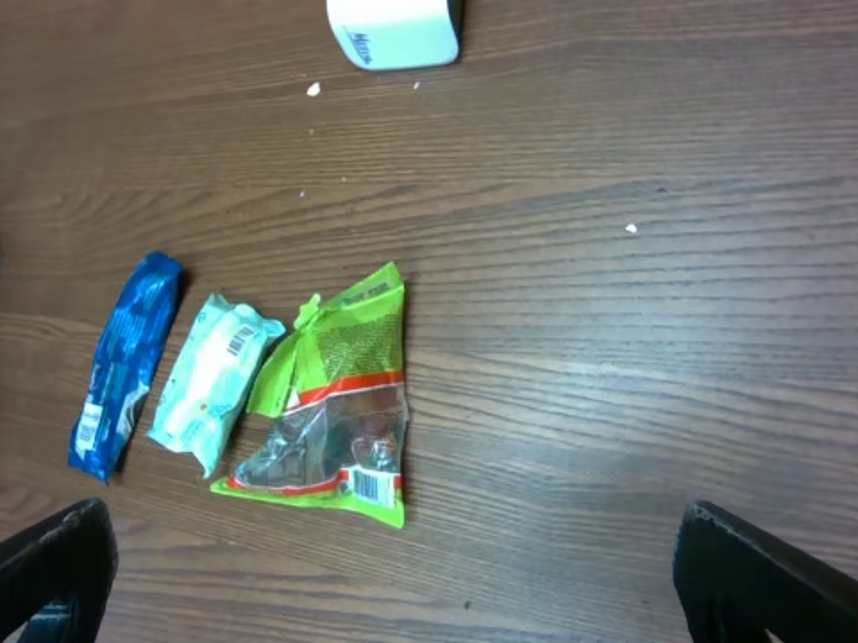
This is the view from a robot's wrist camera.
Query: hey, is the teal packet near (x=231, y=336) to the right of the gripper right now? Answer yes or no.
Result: no
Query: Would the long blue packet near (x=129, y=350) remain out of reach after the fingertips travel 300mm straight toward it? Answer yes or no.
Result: yes
